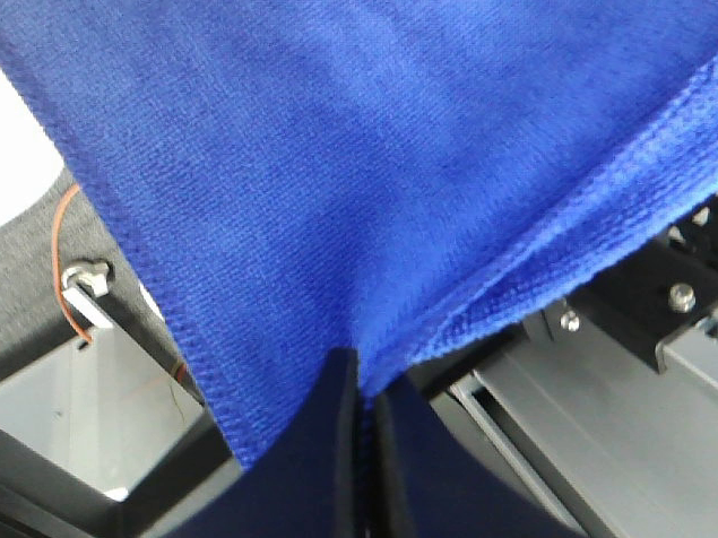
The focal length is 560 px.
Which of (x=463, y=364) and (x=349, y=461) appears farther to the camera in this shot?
(x=463, y=364)

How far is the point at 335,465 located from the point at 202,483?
0.22 m

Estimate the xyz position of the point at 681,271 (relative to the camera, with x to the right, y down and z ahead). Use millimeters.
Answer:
(135, 1, 237)

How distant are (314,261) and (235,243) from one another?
0.02 meters

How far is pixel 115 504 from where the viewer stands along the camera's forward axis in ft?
0.89

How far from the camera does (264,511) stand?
0.07 metres

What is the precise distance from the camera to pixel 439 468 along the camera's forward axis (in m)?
0.08

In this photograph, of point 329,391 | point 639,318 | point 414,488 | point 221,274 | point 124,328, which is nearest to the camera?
point 414,488

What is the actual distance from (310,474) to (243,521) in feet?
0.04

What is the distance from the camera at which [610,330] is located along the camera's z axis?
0.25 meters

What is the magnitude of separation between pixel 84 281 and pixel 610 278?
2.719 ft

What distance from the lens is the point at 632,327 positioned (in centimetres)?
23.7

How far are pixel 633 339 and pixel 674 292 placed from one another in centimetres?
2.5

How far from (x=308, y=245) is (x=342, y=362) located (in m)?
0.04

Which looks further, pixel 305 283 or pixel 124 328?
pixel 124 328

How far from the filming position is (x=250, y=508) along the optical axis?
0.07 meters

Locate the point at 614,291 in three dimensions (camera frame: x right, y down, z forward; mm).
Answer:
(113, 10, 249)

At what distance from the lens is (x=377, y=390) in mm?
99

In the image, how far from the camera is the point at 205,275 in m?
0.13

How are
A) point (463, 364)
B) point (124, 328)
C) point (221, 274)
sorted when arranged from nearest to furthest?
point (221, 274) < point (463, 364) < point (124, 328)

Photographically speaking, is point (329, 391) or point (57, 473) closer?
point (329, 391)

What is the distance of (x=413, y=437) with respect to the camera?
0.08 metres

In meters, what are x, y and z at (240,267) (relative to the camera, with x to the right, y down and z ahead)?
(-0.028, 0.000, 0.131)
